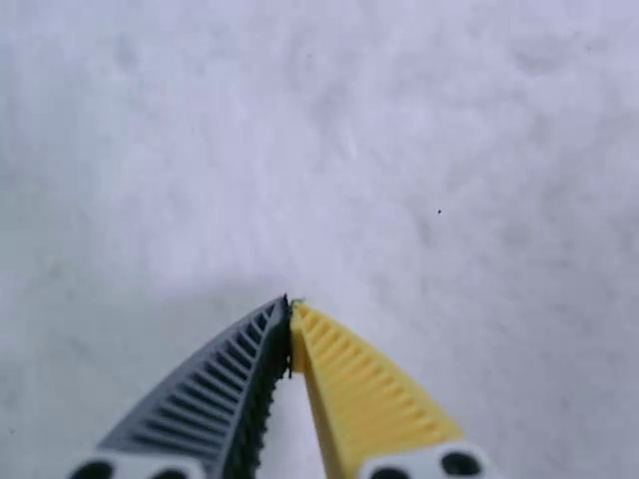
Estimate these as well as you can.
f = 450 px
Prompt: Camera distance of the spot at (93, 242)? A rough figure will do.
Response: 15 centimetres.

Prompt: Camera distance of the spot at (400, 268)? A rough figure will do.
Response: 14 centimetres.

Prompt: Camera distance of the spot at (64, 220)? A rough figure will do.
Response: 15 centimetres.

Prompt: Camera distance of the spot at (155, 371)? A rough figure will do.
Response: 14 centimetres.

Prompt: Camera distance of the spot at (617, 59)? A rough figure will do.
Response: 15 centimetres.

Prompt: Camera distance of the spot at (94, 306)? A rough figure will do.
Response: 14 centimetres.

